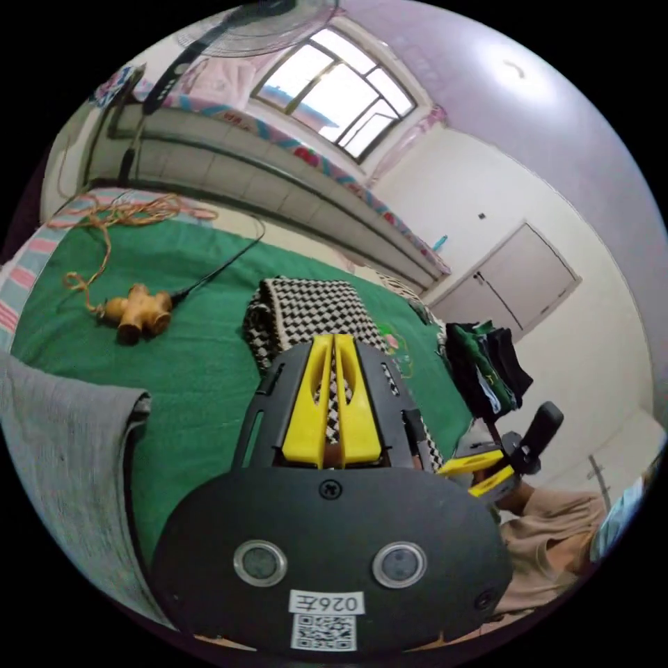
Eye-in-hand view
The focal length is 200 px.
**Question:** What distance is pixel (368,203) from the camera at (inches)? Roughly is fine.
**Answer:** 41 inches.

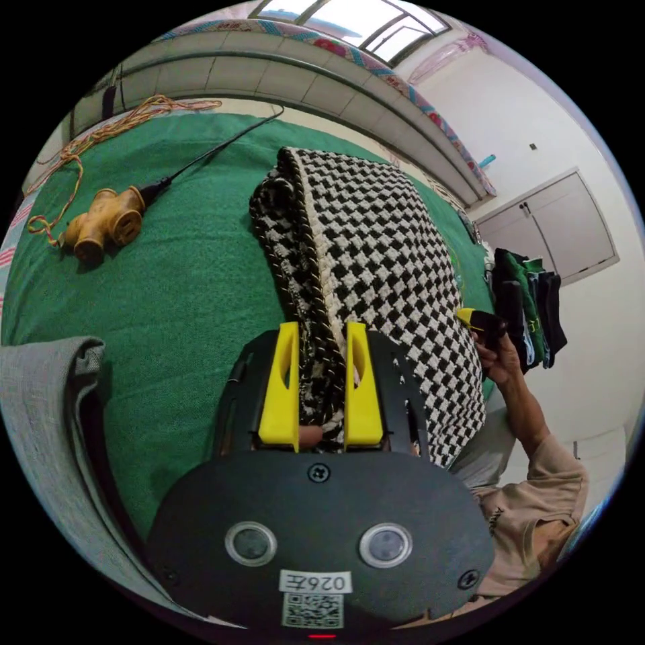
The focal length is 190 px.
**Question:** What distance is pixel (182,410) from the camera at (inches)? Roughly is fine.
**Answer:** 4 inches.

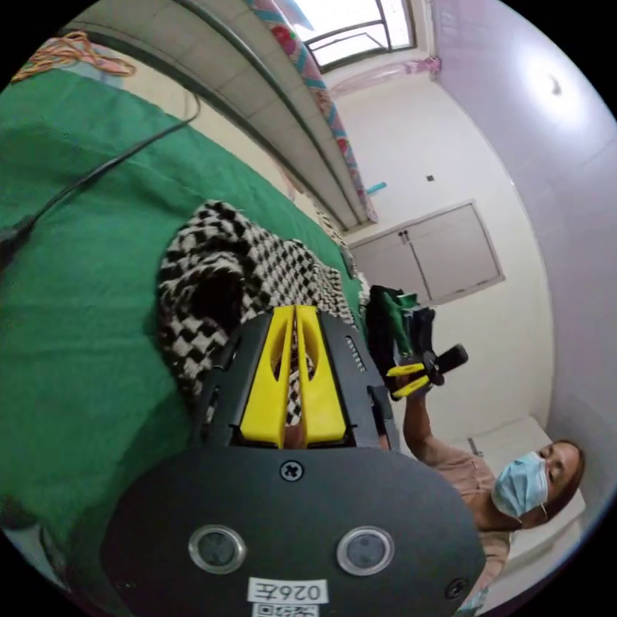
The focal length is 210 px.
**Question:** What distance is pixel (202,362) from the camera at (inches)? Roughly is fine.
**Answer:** 6 inches.

